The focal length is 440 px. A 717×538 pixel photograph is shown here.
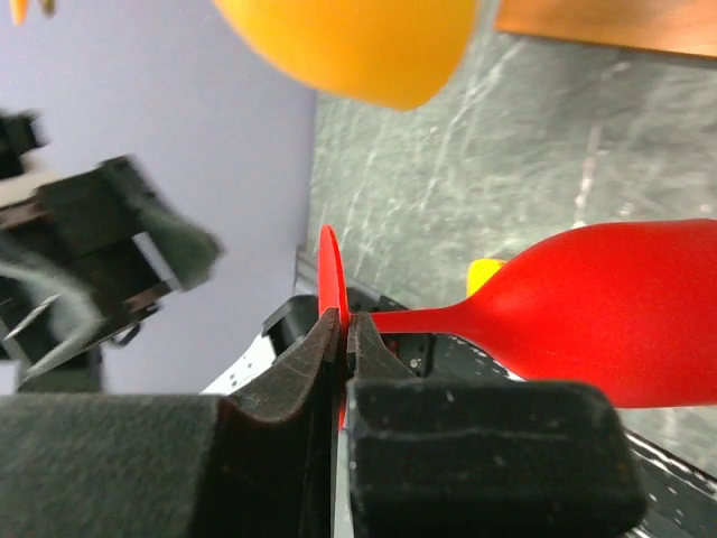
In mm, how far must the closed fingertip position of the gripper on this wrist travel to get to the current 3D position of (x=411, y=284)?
386

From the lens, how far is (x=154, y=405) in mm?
33

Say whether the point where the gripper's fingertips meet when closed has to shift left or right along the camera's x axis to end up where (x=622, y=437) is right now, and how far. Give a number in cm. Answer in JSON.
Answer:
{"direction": "right", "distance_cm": 2.2}

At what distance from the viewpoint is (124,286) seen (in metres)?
0.277

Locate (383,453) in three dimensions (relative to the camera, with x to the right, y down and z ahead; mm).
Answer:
(1, 13, 31)

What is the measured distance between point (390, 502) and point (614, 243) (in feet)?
0.555

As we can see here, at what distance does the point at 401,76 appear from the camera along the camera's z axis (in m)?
0.201

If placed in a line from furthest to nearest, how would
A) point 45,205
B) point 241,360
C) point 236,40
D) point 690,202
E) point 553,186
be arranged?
point 236,40 → point 241,360 → point 553,186 → point 690,202 → point 45,205

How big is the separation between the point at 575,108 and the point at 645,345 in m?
0.252

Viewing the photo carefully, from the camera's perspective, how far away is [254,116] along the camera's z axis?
706 millimetres

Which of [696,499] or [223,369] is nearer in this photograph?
[696,499]

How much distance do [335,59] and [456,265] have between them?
0.310 m

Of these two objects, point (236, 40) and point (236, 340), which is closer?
point (236, 40)

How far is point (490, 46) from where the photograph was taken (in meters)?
0.413

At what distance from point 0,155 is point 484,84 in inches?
15.11

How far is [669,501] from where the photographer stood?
29.3 centimetres

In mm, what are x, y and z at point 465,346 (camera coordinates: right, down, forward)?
(102, 84, 455)

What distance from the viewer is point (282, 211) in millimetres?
769

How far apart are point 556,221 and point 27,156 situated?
38.1 cm

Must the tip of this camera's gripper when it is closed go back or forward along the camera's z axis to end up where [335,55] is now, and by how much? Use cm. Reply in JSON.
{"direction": "forward", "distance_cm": 3.5}

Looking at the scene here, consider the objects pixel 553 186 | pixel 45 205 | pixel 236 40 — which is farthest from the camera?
pixel 236 40

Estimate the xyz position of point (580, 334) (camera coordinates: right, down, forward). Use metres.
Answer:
(0.077, 0.025, 0.157)

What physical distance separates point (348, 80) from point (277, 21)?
0.040 m

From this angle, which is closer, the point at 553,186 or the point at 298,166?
the point at 553,186

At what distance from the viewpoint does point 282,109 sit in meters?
0.725

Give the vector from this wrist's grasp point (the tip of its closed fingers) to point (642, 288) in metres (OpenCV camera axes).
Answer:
(0.101, -0.009, 0.006)

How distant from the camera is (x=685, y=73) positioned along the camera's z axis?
279mm
